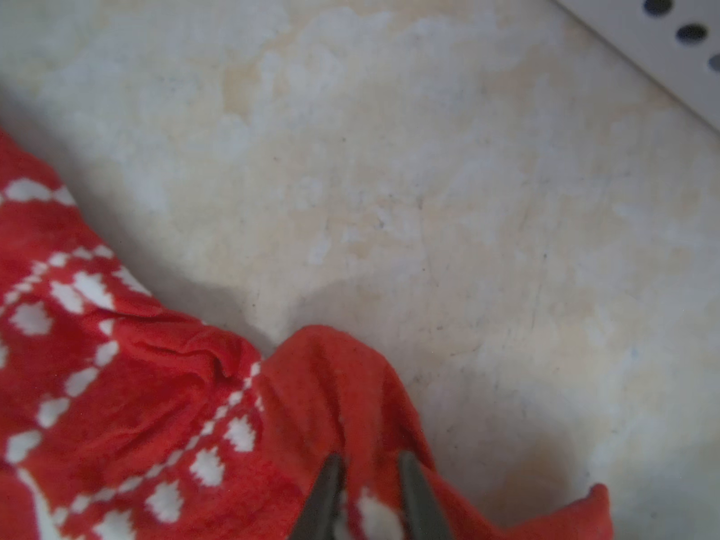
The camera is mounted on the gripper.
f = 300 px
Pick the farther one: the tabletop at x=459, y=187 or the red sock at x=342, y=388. tabletop
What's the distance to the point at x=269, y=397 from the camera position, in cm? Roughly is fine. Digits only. 10
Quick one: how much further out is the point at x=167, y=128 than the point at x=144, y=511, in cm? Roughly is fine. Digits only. 2
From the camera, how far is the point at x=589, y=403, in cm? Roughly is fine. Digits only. 13
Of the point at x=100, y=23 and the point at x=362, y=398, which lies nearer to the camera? point at x=362, y=398
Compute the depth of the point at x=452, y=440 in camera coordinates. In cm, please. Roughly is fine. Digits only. 13
